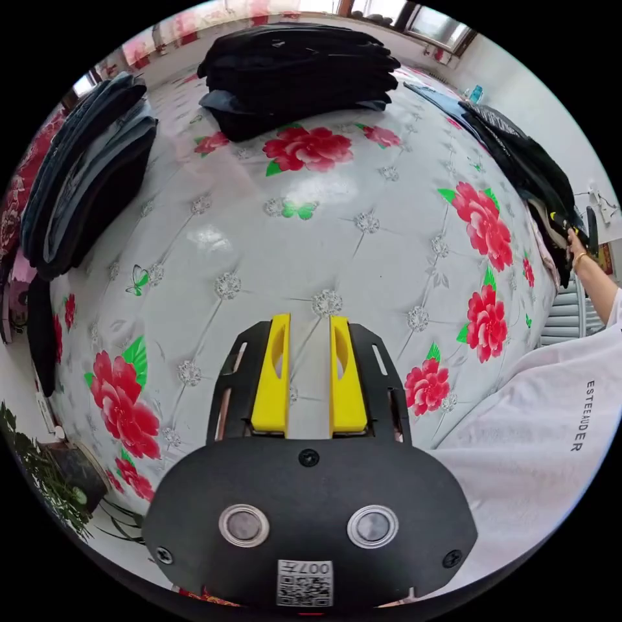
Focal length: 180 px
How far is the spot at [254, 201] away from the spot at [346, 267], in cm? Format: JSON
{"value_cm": 16.8}

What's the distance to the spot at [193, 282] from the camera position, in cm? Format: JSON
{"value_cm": 21.6}

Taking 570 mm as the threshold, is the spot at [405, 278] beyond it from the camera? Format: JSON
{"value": false}

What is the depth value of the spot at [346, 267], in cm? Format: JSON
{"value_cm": 23.4}

